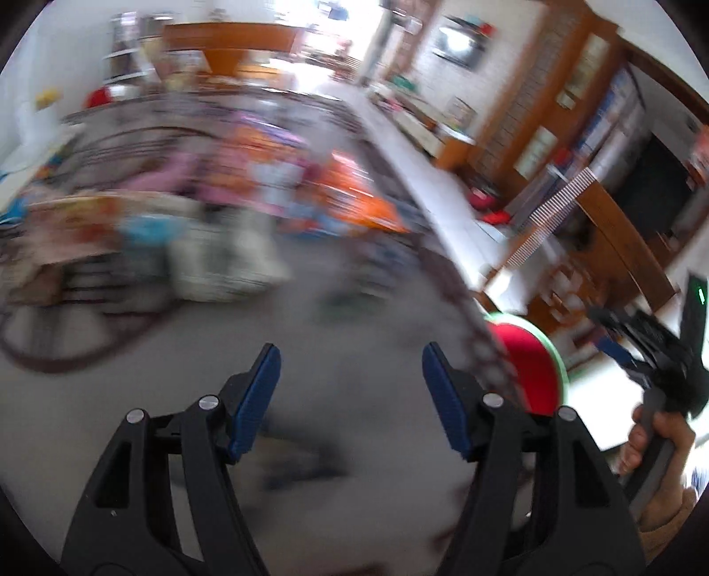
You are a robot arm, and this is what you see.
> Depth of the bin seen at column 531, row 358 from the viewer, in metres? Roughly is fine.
0.42 metres.
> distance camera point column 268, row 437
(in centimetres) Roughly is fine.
15 centimetres.
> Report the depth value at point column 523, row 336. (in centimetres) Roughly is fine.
42 centimetres.
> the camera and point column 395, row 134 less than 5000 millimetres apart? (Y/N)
Y.
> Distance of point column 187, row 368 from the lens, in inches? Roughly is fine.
6 inches.
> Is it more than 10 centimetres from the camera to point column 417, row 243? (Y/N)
Y.
